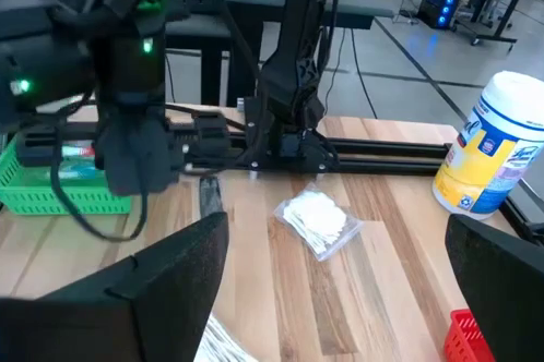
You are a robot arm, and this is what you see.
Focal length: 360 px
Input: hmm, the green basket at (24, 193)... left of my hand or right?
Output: left
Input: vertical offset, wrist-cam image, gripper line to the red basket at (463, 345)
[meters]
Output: down: 0.233 metres
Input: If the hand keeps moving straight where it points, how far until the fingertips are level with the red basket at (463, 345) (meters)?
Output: 0.170 metres
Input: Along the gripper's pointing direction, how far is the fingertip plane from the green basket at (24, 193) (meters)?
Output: 0.259 metres
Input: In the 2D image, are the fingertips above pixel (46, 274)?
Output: yes
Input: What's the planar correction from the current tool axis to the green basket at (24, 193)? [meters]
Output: left: 0.323 metres, then down: 0.109 metres
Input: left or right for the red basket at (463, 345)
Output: right
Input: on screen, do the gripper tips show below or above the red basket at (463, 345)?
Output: above
